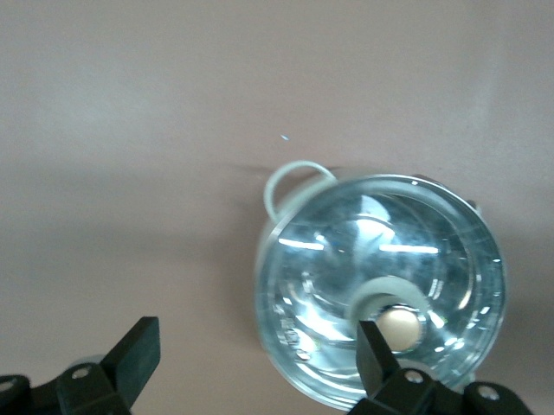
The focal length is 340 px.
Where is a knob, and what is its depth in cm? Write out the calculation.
Location: (400, 327)
Edge pixels: (390, 307), (410, 348)
Size in the image = √((410 − 390)² + (348 − 307)²) = 46 px
True size ≈ 3.8 cm
Distance from the camera = focal length × true size ÷ size in the image = 340 × 3.8 ÷ 46 = 28.1 cm
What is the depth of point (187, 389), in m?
0.484
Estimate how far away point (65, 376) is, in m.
0.102
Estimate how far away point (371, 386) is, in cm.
12.5
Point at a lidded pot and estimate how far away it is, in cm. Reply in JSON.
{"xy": [380, 258], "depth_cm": 42.7}
